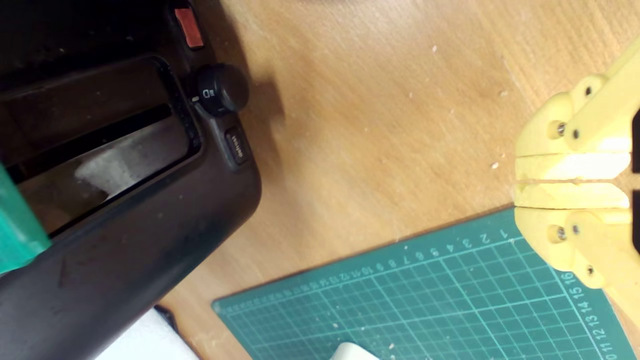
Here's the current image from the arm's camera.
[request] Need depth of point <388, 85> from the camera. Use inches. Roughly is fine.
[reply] Around 11 in
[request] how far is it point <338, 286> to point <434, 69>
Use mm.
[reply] Around 244 mm
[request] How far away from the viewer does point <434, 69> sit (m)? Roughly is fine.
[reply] Around 0.26 m
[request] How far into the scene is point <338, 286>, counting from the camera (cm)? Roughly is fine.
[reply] Around 40 cm
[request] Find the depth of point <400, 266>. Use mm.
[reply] Around 351 mm
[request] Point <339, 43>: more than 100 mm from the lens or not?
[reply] Yes
